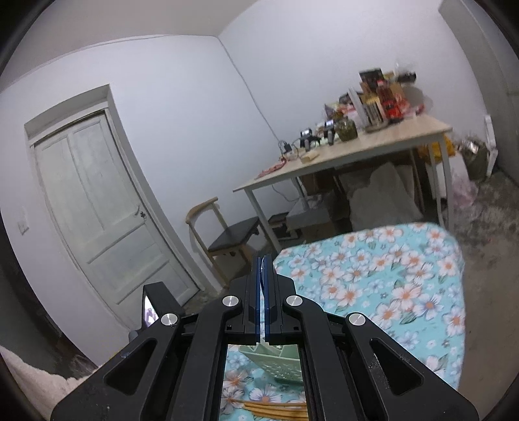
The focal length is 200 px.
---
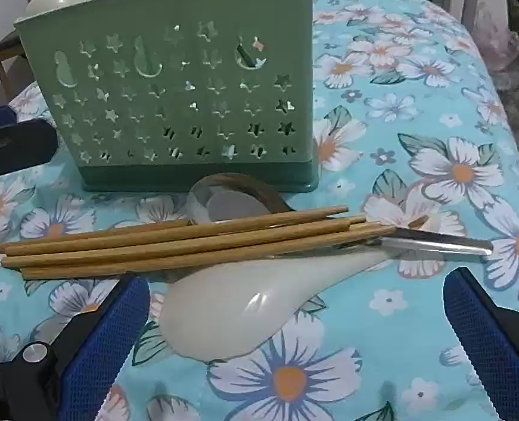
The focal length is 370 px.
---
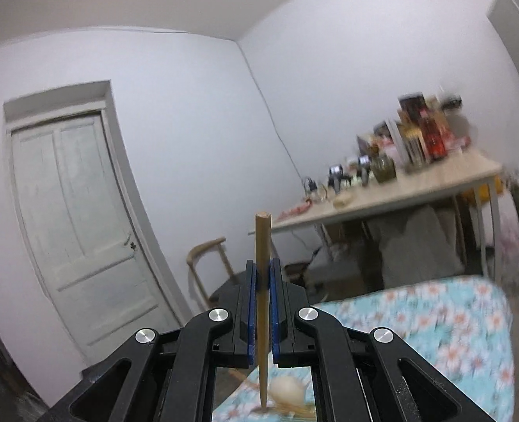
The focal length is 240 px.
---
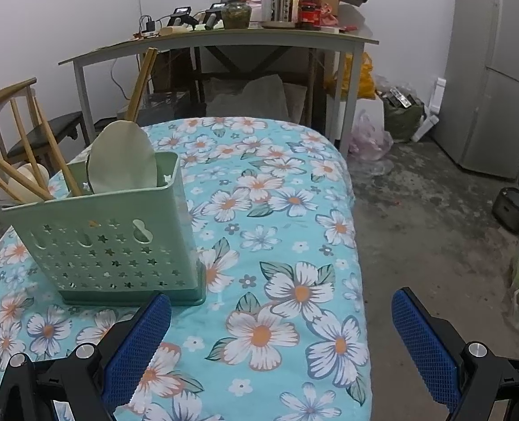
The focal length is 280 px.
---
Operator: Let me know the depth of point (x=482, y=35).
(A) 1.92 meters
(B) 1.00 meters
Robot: (B) 1.00 meters
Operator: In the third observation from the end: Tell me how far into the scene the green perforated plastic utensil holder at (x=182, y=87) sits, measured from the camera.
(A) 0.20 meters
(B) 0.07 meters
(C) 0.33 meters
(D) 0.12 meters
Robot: (A) 0.20 meters
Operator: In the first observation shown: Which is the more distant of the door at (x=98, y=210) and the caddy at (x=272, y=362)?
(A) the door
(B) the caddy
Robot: (A) the door
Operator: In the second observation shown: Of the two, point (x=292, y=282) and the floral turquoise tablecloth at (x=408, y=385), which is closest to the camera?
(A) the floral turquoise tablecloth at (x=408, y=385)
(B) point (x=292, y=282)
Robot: (A) the floral turquoise tablecloth at (x=408, y=385)
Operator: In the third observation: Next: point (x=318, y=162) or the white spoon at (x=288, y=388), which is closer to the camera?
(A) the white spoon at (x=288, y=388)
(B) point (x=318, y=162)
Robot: (A) the white spoon at (x=288, y=388)
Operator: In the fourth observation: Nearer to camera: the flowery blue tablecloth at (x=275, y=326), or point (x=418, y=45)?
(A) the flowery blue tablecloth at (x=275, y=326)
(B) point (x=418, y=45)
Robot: (A) the flowery blue tablecloth at (x=275, y=326)
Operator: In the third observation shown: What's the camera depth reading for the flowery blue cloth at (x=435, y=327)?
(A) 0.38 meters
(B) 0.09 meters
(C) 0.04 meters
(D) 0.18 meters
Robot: (A) 0.38 meters
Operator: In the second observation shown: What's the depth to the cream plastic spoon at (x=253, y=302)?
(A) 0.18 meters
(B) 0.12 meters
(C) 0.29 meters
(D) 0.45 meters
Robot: (A) 0.18 meters
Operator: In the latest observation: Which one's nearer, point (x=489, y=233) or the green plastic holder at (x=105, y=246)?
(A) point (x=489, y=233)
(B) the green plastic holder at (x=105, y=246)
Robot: (B) the green plastic holder at (x=105, y=246)
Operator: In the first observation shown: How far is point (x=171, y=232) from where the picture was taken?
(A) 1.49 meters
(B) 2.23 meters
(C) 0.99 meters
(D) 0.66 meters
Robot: (A) 1.49 meters
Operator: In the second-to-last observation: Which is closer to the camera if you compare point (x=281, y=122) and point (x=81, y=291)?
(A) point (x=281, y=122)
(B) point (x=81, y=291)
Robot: (B) point (x=81, y=291)
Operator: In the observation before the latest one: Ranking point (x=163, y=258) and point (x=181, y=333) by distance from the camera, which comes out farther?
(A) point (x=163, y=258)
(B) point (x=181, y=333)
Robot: (A) point (x=163, y=258)
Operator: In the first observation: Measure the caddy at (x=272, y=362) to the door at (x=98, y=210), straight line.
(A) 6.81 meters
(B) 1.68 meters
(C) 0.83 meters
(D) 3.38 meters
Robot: (B) 1.68 meters
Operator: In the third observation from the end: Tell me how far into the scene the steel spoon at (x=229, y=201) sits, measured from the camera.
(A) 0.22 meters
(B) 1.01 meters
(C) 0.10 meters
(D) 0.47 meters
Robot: (A) 0.22 meters
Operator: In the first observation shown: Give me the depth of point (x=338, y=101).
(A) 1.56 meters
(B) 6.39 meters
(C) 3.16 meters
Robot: (A) 1.56 meters
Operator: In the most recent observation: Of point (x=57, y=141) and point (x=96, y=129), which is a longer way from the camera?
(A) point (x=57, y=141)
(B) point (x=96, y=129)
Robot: (B) point (x=96, y=129)
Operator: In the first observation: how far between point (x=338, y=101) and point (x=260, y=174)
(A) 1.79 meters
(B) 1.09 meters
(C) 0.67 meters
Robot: (B) 1.09 meters
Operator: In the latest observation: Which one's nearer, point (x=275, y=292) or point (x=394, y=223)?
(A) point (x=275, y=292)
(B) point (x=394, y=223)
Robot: (A) point (x=275, y=292)
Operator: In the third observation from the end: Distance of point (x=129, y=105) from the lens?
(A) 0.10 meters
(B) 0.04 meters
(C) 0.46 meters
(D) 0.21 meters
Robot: (D) 0.21 meters
